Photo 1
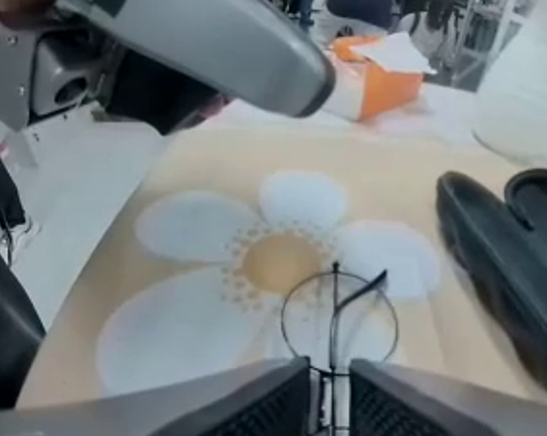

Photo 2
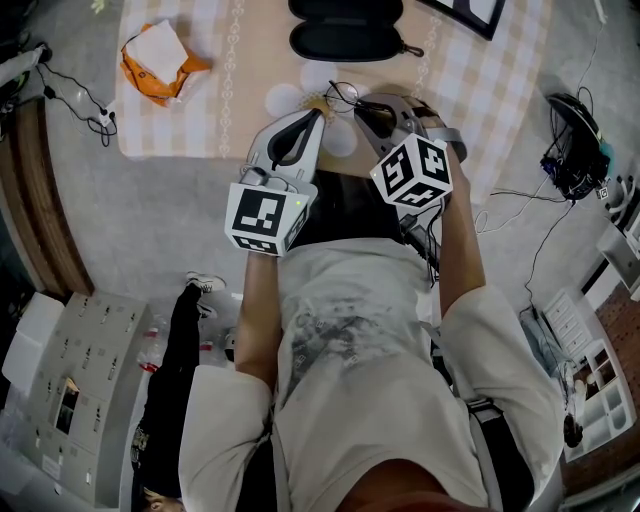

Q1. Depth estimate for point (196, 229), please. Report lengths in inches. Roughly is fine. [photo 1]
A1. 7

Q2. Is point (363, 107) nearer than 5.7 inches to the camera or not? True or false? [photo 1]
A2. false

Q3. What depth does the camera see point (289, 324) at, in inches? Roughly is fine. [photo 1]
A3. 5

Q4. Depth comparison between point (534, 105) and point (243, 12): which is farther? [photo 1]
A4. point (534, 105)

